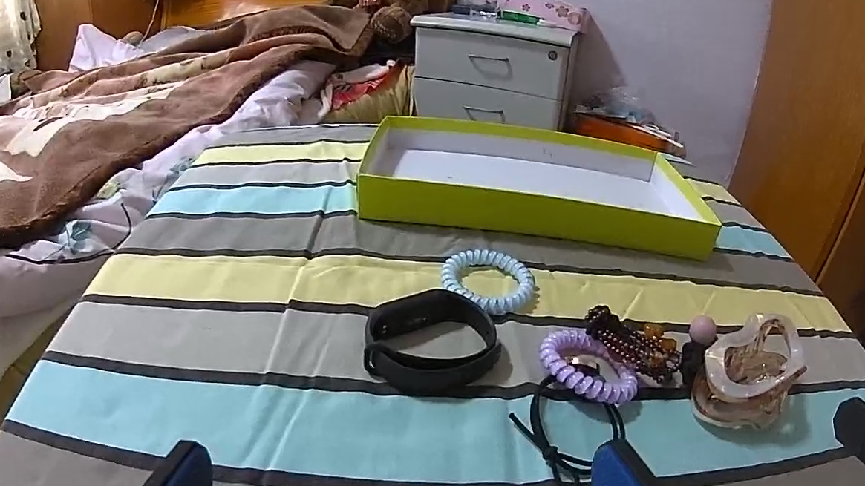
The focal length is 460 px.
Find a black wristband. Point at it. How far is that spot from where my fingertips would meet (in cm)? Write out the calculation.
Where the fingertips would meet: pixel (399, 430), depth ~ 13.1 cm
Black wristband: pixel (416, 375), depth ~ 19.6 cm
Forward = object depth - fingertip depth = 19.6 - 13.1 = 6.5 cm
Right of the fingertips ~ 0.8 cm
Down from the fingertips ~ -0.7 cm
Straight-line distance = sqrt(forward**2 + right**2 + down**2) = sqrt(6.5**2 + 0.8**2 + (-0.7)**2) = 6.6 cm
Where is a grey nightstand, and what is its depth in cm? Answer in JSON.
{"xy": [487, 70], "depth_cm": 99.1}
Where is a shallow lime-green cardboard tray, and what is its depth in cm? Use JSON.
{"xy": [384, 197], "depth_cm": 30.1}
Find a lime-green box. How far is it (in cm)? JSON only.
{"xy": [623, 211], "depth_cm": 28.1}
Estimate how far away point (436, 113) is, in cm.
111.4
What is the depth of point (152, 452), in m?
0.170
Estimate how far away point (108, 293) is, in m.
0.250
